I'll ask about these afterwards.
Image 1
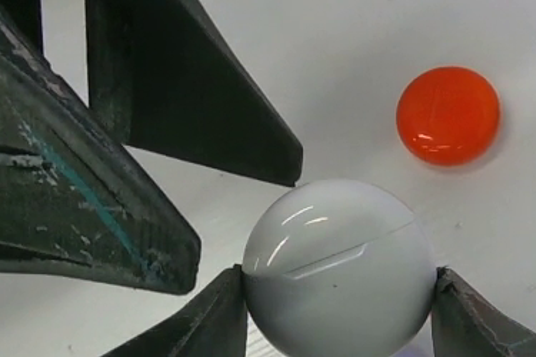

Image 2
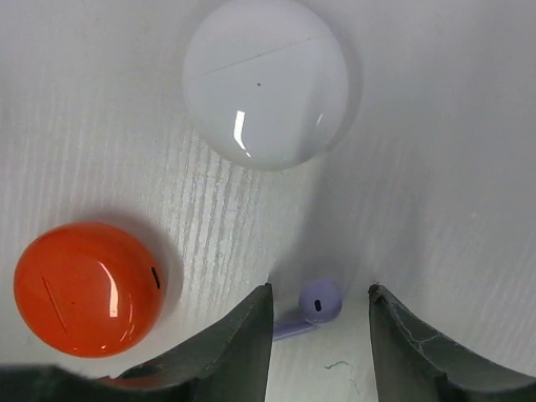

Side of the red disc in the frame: left.
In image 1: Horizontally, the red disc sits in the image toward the right.
